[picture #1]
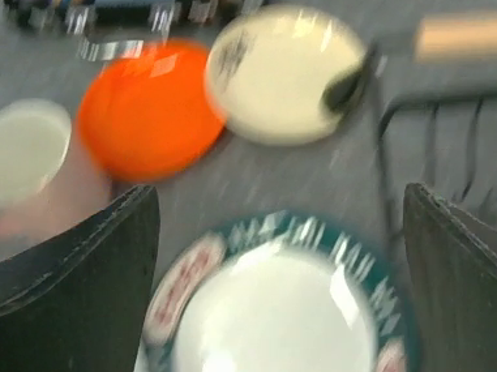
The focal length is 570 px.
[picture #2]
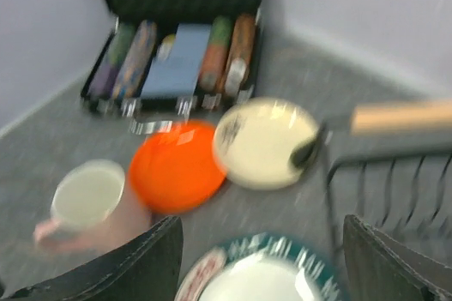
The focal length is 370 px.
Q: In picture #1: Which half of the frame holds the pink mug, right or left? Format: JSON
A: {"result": "left"}
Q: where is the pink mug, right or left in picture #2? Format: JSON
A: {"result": "left"}
